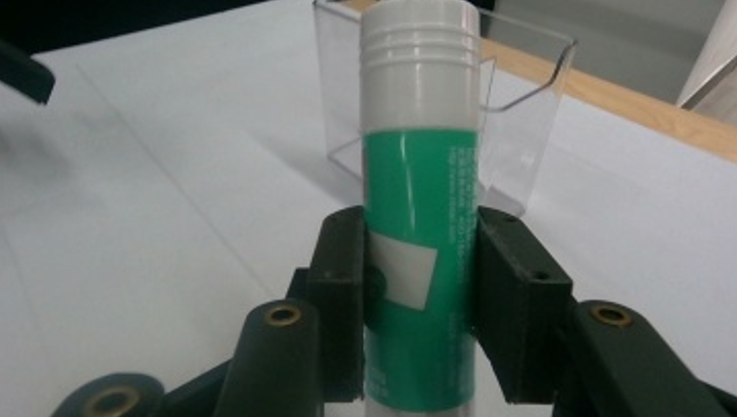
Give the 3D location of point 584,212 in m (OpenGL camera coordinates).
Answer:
(0.129, -0.002, -0.262)

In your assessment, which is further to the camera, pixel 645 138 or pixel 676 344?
pixel 645 138

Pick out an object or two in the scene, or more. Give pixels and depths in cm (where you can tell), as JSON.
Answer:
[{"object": "clear plastic organizer box", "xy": [518, 87]}, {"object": "white table", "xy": [150, 179], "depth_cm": 29.3}, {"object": "green-and-white glue stick", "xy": [419, 241], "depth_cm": 8.9}]

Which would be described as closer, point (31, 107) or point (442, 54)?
point (442, 54)

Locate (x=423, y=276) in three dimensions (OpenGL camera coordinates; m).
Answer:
(0.011, -0.014, -0.089)

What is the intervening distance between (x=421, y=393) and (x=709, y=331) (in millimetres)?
184

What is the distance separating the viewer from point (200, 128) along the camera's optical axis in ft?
1.118

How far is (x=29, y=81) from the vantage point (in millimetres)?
282

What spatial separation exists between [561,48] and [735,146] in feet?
0.826

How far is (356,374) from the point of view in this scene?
0.242ft

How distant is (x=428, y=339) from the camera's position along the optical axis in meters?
0.089

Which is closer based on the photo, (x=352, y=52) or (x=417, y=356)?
(x=417, y=356)

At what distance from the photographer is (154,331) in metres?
0.205

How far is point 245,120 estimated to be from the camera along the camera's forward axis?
0.349 m

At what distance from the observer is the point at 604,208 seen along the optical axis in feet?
0.867

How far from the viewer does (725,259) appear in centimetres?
23.3

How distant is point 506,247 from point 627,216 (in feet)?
0.712

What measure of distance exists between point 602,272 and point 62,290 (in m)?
0.274
